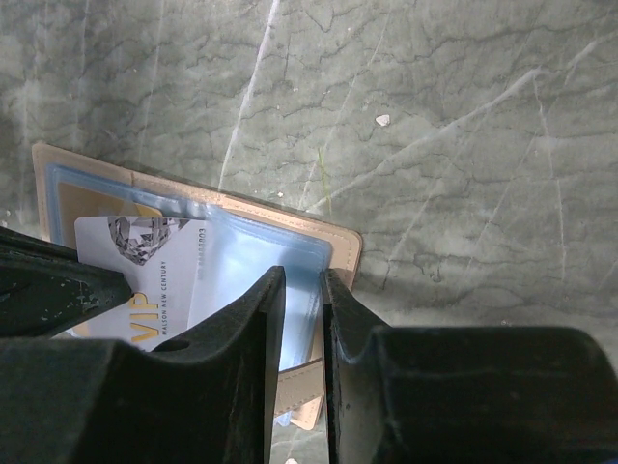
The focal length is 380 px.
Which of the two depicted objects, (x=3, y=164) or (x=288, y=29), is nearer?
(x=288, y=29)

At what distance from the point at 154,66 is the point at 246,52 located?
40mm

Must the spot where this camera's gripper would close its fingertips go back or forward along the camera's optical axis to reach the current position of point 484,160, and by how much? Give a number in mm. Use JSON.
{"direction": "back", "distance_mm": 27}

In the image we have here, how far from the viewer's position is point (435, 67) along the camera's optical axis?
0.118 meters

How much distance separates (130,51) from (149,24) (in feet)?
0.045

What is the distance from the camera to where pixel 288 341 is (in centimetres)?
16.5

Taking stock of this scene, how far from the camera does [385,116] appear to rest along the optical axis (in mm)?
127

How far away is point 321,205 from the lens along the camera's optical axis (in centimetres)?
14.5

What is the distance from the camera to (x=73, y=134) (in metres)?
0.169

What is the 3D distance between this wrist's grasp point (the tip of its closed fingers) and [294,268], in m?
0.007

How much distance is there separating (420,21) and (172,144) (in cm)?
10.4

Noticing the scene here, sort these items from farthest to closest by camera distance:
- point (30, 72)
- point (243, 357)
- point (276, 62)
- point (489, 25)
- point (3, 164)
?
1. point (3, 164)
2. point (30, 72)
3. point (276, 62)
4. point (489, 25)
5. point (243, 357)

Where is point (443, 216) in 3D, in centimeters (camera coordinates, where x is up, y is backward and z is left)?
(0.5, -13.2, -4.4)

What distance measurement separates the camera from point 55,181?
0.180m

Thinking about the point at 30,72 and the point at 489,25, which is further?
the point at 30,72

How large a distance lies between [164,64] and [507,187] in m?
0.132

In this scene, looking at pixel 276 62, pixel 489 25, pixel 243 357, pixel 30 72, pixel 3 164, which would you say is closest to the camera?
pixel 243 357

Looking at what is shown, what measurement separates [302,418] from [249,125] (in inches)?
5.45

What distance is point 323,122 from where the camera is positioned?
0.134 m

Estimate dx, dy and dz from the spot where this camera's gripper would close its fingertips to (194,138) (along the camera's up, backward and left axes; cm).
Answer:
(5.3, -0.2, 4.6)

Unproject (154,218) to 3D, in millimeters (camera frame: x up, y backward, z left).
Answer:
(4, -155, 66)

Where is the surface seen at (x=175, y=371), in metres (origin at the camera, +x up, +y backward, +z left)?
(-0.016, -0.043, 0.016)

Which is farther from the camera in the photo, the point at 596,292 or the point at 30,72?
the point at 30,72

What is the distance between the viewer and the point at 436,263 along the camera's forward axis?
0.139 metres

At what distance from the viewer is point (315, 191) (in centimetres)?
14.4

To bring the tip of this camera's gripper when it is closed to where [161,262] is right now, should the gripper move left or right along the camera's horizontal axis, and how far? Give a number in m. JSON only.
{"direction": "left", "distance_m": 0.063}

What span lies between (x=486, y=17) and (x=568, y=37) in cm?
2.3
